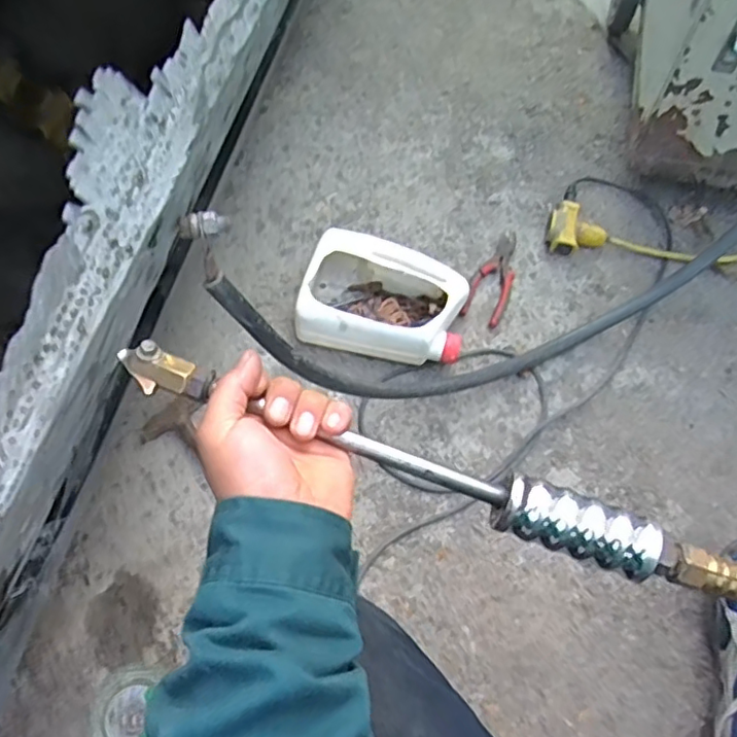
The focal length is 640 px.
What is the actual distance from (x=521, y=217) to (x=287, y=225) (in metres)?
0.380

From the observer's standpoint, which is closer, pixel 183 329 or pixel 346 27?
pixel 183 329

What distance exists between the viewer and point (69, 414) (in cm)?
43.2

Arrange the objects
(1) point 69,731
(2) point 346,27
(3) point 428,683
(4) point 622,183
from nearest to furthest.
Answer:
1. (3) point 428,683
2. (1) point 69,731
3. (4) point 622,183
4. (2) point 346,27

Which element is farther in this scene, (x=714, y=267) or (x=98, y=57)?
(x=714, y=267)

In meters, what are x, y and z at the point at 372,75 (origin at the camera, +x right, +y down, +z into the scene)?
(0.007, -0.547, 1.197)

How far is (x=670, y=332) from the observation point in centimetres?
95.8

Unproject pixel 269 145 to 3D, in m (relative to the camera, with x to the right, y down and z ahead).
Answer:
(-0.172, -0.386, 1.112)

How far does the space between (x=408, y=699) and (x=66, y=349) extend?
14.88 inches

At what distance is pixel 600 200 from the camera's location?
1070 millimetres

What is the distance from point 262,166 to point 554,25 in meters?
0.668

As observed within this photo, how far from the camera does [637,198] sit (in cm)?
107.4

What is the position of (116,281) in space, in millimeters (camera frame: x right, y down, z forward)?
(-178, -61, 453)

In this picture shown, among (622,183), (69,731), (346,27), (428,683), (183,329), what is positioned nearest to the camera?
(428,683)

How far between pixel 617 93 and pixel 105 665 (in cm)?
121.3

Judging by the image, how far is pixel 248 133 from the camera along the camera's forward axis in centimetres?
111.7

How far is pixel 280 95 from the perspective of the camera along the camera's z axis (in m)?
1.163

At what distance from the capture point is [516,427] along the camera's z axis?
0.881m

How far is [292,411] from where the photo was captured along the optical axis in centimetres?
40.9

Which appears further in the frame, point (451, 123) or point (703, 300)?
point (451, 123)

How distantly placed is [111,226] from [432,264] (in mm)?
560

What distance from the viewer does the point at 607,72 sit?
47.58 inches

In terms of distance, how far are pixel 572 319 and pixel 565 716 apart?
20.86 inches
